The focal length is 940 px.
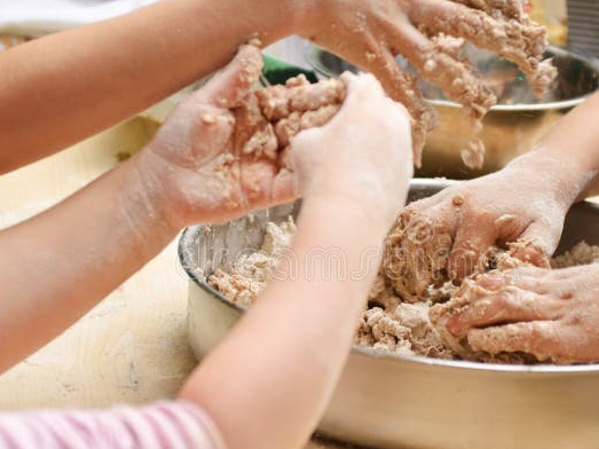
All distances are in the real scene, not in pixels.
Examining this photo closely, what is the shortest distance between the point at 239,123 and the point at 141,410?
283 millimetres

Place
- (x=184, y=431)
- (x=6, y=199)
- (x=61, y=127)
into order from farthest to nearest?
(x=6, y=199), (x=61, y=127), (x=184, y=431)

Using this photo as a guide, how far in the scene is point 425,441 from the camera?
2.30ft

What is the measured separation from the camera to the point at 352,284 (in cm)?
53

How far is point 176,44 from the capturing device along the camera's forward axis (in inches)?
29.7

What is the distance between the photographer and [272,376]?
1.61ft

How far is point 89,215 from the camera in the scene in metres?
0.72

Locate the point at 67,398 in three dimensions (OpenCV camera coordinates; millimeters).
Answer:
(-194, 145, 796)

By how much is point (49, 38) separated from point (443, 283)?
1.40 ft

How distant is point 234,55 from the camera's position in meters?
0.74

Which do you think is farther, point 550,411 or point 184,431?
point 550,411

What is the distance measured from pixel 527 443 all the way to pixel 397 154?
0.26 metres

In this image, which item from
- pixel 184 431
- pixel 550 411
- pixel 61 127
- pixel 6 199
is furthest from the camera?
pixel 6 199

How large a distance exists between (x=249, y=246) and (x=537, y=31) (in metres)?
0.38

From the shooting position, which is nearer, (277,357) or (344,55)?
(277,357)

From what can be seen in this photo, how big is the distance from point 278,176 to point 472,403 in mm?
217

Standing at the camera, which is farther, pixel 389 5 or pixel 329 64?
pixel 329 64

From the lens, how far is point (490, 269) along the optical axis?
2.92 ft

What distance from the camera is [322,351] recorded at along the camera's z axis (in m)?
0.51

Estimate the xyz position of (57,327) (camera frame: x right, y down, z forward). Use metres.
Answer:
(-0.18, 0.08, 0.72)

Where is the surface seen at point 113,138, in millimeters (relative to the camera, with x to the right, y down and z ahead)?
(-258, -120, 1331)

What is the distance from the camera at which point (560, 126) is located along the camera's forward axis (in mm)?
1042

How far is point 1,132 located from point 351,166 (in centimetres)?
37
